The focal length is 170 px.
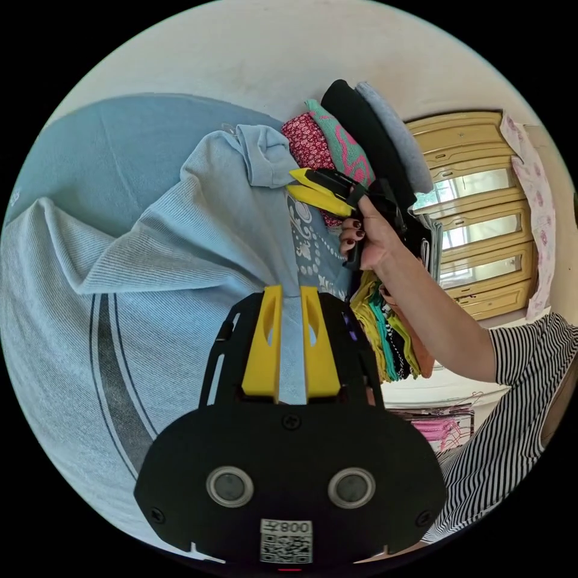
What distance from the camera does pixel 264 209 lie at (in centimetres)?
27.1

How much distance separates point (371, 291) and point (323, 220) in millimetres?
256

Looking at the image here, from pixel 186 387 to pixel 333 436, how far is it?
151 millimetres

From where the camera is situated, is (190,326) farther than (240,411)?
Yes

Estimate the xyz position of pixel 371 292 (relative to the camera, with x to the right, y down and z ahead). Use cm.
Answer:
(23.5, -0.9, 46.3)

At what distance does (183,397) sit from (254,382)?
0.123 meters

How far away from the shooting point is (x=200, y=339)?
151 millimetres

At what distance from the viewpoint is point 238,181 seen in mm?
225

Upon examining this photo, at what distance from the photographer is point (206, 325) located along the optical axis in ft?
0.522

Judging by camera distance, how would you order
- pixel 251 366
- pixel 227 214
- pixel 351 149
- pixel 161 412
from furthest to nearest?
pixel 351 149
pixel 227 214
pixel 161 412
pixel 251 366

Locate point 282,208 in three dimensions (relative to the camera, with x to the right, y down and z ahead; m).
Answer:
(-0.020, -0.174, 0.312)

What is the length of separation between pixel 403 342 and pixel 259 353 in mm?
506

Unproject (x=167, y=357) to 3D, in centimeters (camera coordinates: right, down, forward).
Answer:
(-11.4, 5.7, 12.3)

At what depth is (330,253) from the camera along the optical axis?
18.12 inches

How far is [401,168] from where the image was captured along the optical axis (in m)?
0.299

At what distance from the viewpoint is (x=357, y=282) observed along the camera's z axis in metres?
0.526

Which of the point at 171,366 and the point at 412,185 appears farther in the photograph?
the point at 412,185

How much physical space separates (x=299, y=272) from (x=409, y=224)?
65.6 centimetres

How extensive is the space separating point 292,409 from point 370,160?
20.26 inches

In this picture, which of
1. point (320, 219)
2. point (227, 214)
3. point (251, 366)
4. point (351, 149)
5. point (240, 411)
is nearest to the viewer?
point (240, 411)

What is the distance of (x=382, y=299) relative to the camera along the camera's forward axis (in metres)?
0.437

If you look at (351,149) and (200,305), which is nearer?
(200,305)

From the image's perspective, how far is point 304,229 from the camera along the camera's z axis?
37.7 cm
